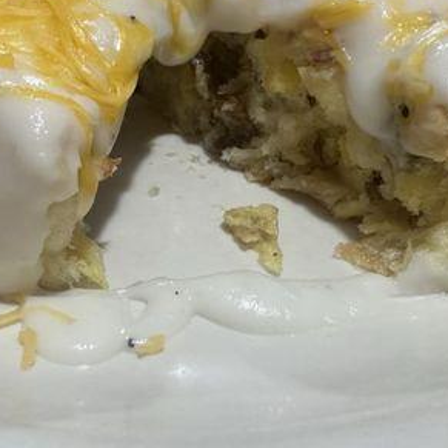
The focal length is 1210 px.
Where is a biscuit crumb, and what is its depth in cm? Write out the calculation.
Position in the image: (257, 233)
Endpoints: (237, 207), (282, 270)
Span in pixels = sqrt((282 - 237)**2 + (270 - 207)**2) = 77 px
Real span ~ 1.9 cm
Depth = focal length * real span / span in pixels = 1210 * 1.9 / 77 = 29.9 cm
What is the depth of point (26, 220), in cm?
26.4
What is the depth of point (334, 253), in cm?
29.7
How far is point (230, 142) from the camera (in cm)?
34.1
